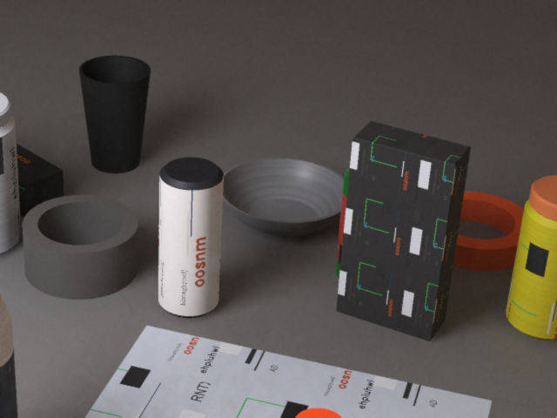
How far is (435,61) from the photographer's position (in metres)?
1.618

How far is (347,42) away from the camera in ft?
5.438

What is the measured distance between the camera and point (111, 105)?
1261mm

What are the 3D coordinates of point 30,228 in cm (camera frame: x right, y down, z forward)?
(-22.0, 1.7, 111.2)

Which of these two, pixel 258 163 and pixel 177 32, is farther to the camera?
pixel 177 32

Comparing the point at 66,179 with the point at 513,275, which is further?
the point at 66,179

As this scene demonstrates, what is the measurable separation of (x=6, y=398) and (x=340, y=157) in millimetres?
609

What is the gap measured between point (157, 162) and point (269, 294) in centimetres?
27.1

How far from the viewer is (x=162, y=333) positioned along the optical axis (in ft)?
3.501

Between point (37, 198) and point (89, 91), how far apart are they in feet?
0.407

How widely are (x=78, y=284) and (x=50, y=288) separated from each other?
0.091 ft

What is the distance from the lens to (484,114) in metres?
1.486

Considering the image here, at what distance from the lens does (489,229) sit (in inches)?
49.29

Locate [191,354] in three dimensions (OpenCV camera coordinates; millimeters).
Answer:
(-73, 121, 1044)

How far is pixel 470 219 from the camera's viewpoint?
126.4 centimetres

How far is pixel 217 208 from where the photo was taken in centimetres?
104.5
